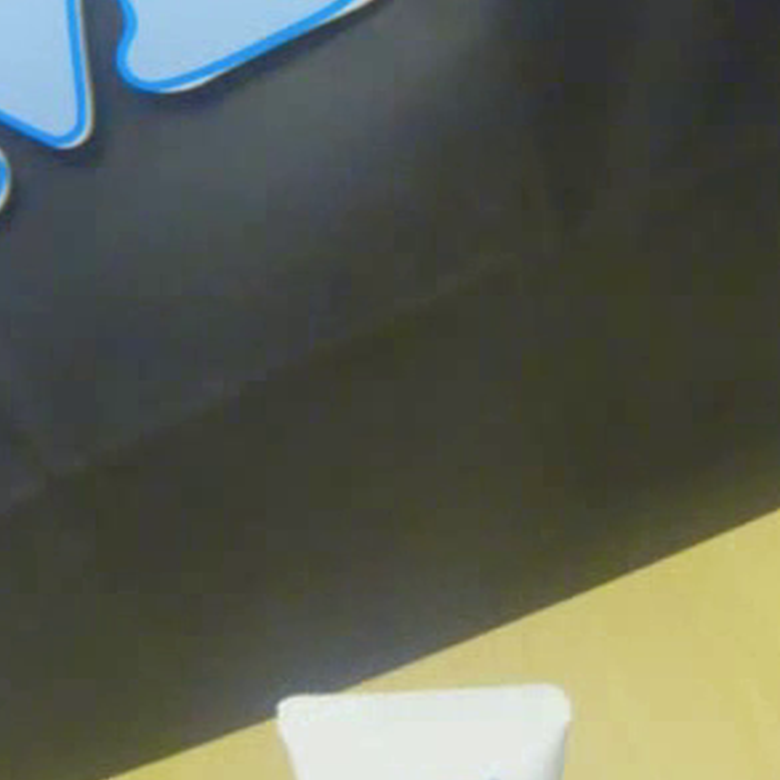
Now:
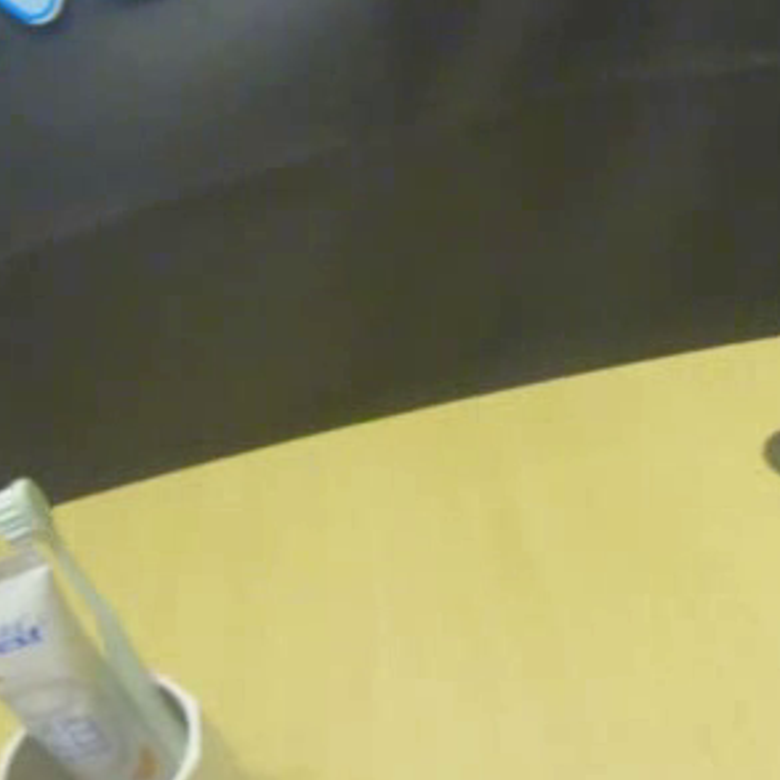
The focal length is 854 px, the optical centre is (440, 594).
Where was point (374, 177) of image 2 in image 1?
[537, 294]
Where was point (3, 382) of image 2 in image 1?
[137, 595]
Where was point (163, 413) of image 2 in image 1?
[335, 604]
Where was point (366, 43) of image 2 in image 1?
[493, 130]
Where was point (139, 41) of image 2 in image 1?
[207, 156]
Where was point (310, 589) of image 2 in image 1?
out of view
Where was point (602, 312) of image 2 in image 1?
out of view
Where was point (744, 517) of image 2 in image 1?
out of view
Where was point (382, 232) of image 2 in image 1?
[558, 360]
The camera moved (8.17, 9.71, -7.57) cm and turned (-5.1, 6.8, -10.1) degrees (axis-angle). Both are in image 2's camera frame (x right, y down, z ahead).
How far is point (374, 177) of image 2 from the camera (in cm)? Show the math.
In image 1: (537, 294)
Lens distortion: too large to triangulate
Depth by eye ≈ 50.4 cm
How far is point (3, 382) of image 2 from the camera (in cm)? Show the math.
In image 1: (137, 595)
Lens distortion: too large to triangulate
Depth by eye ≈ 57.7 cm
